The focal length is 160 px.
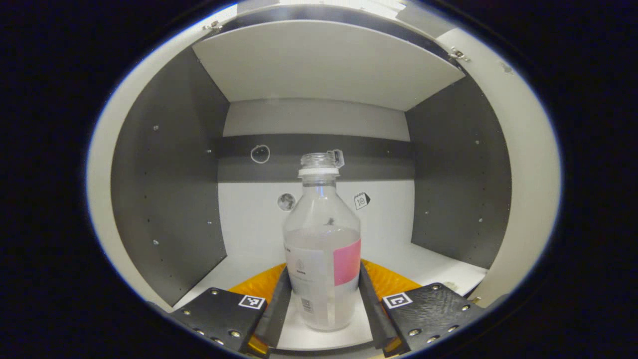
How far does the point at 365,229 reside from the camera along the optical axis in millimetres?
369

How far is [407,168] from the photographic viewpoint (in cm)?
38.9

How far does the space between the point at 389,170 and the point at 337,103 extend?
0.238 metres

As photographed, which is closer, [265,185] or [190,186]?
[190,186]

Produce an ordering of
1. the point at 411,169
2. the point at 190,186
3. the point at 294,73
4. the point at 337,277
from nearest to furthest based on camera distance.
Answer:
the point at 337,277 → the point at 190,186 → the point at 294,73 → the point at 411,169

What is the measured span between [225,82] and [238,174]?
0.246 meters

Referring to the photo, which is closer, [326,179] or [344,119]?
[326,179]

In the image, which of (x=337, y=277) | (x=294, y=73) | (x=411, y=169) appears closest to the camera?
(x=337, y=277)

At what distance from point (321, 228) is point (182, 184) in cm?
23.0

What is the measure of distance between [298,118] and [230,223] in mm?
325

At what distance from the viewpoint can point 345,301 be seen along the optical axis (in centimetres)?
9.3

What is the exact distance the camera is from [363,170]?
1.216 ft

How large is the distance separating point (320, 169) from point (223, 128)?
34.5 centimetres

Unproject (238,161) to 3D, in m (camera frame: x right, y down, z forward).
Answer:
(-0.183, -0.053, 0.326)

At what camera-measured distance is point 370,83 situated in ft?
0.909

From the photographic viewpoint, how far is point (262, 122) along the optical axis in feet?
1.107

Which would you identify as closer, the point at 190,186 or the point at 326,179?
the point at 326,179

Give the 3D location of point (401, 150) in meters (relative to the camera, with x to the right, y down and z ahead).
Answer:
(0.225, -0.098, 0.388)

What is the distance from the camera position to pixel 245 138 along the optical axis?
0.330 metres

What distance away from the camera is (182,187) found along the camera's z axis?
0.583ft

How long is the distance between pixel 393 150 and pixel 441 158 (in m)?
0.134

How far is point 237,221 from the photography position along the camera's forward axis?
1.057 feet

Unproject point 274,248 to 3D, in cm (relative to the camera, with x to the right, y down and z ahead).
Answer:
(-10.5, 17.7, 33.3)
